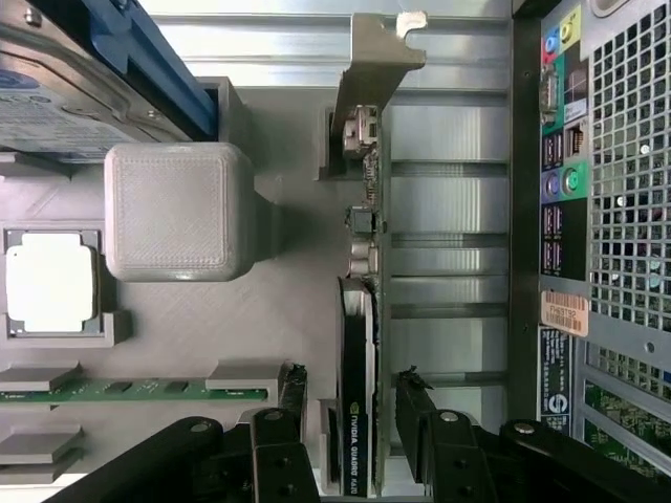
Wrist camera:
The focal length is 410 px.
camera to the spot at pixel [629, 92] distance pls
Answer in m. 0.153
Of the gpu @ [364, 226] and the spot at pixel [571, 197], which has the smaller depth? gpu @ [364, 226]
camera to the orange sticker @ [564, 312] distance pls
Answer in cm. 19.5
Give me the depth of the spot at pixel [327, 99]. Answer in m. 0.224
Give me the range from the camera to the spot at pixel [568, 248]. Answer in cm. 19.1
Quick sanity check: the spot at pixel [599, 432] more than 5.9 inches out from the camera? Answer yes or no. Yes.
